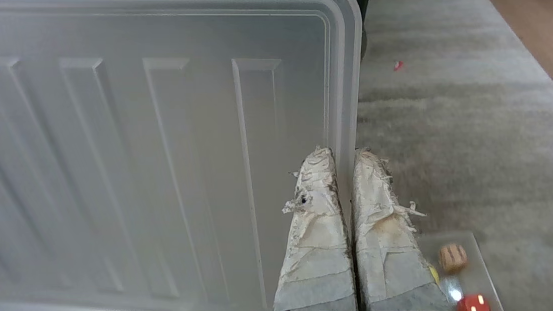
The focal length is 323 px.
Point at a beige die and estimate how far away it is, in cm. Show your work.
Position in the image: (452, 257)
Opposite edges: (449, 243), (457, 273)
Apparent size = √((457 − 449)² + (273 − 243)²) = 31 px
True size ≈ 6.5 cm
Depth = focal length × true size ÷ apparent size = 323 × 6.5 ÷ 31 = 67.7 cm
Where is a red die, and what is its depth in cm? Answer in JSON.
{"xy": [474, 309], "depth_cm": 62.7}
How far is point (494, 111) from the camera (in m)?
1.042
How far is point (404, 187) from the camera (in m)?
0.872
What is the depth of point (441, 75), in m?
1.170
